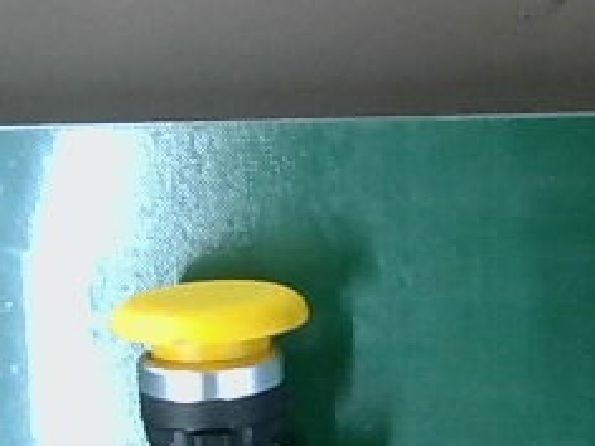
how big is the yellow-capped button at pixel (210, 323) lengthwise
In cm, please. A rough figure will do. That's around 4 cm.
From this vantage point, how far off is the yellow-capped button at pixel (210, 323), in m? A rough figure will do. It's roughly 0.23 m from the lens.
